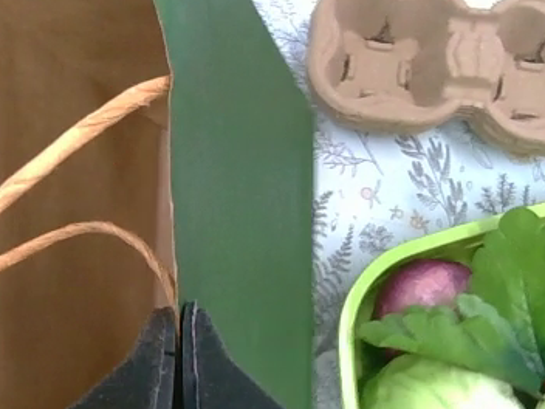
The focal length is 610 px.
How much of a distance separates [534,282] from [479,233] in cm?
5.0

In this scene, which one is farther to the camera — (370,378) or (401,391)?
(370,378)

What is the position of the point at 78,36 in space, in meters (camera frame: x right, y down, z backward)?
(-0.082, -0.071, -0.253)

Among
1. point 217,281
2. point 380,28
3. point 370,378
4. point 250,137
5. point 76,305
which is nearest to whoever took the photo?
point 217,281

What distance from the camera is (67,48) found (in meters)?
0.260

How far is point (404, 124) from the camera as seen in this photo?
0.414 meters

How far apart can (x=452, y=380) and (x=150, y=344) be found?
269mm

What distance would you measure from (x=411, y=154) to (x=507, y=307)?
15.7 centimetres

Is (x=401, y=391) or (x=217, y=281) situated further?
(x=401, y=391)

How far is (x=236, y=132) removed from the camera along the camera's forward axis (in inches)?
7.93

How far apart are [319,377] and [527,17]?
11.15 inches

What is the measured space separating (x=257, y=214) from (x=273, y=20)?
284 millimetres

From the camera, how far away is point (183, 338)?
0.120m

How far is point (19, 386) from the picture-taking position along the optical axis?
0.227 m

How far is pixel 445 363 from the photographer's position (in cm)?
35.0

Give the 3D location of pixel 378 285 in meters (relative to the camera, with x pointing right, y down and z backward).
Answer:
(0.066, 0.052, -0.395)

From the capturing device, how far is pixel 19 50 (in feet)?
0.797

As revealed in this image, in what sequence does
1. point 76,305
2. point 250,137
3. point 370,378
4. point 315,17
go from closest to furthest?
1. point 250,137
2. point 76,305
3. point 370,378
4. point 315,17

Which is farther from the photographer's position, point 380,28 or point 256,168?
point 380,28

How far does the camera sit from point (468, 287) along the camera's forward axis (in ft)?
1.213

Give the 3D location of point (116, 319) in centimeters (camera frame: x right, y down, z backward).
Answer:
(-7.9, 5.9, -30.0)

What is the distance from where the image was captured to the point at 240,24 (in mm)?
212

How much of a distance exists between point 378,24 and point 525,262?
0.198 m
